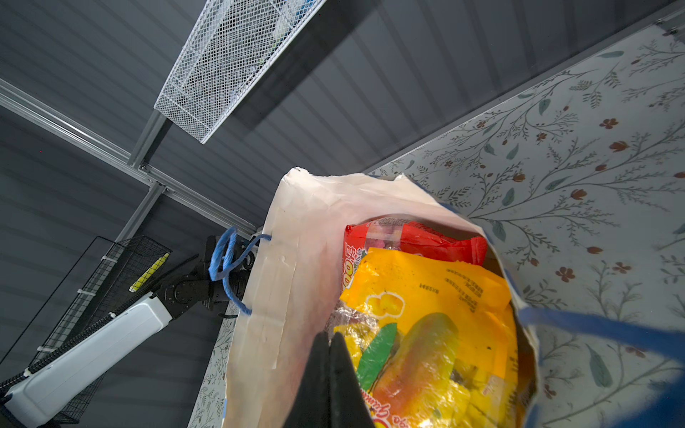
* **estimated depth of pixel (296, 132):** 63.8 centimetres
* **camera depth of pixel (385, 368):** 21.0 centimetres
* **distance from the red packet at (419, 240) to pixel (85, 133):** 97.1 centimetres
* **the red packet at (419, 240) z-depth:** 26.4 centimetres
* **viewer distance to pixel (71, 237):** 65.0 centimetres
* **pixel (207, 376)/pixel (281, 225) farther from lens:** pixel (207, 376)
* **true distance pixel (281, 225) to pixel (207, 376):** 69.0 centimetres
